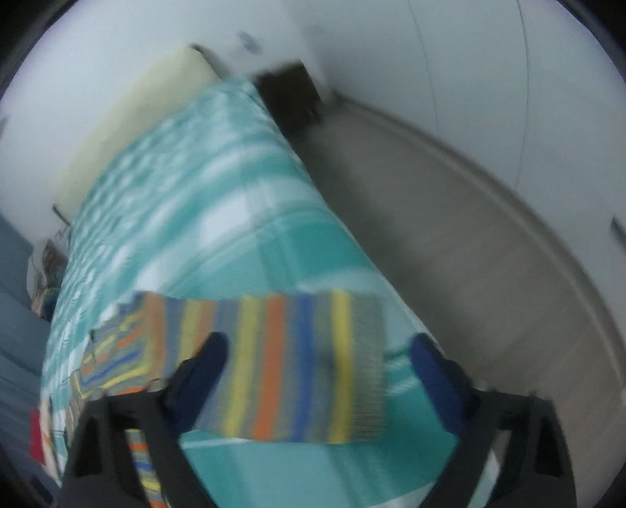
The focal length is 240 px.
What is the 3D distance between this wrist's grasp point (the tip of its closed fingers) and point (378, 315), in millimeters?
54

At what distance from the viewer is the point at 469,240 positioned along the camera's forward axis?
642 mm

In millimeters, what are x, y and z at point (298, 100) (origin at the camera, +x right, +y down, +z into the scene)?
(-108, -991, 1168)

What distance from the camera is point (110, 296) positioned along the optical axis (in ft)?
1.18

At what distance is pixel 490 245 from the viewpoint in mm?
603

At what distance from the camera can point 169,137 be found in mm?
942

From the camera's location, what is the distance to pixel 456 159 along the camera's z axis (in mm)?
765

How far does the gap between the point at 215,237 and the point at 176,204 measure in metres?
0.20

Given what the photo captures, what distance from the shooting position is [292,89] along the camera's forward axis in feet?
3.62

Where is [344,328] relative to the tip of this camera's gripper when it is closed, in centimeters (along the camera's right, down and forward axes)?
(1.8, 0.5, 3.4)

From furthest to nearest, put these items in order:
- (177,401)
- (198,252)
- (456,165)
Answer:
(456,165) → (198,252) → (177,401)

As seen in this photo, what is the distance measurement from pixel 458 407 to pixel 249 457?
0.15m

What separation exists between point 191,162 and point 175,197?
0.16 metres

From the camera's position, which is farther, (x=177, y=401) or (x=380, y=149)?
(x=380, y=149)

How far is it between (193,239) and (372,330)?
251 millimetres

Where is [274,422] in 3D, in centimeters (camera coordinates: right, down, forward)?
(-3.0, 10.7, 14.1)

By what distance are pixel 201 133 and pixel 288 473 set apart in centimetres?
94.1

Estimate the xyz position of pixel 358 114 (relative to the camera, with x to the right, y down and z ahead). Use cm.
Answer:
(26.0, -96.1, 126.2)

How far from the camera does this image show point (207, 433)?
155 mm

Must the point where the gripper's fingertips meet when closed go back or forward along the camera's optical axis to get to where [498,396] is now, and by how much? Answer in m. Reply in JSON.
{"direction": "back", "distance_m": 0.073}

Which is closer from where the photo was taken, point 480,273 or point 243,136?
point 243,136

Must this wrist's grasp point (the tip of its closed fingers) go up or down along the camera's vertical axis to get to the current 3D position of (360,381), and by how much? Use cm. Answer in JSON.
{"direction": "down", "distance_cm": 3.6}

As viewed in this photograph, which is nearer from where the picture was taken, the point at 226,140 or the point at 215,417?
the point at 215,417

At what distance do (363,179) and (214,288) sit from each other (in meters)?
0.87

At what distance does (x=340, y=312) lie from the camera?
169 mm

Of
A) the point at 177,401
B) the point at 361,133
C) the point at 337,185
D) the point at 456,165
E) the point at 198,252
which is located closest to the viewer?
the point at 177,401

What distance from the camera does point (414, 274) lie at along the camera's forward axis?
0.67 metres
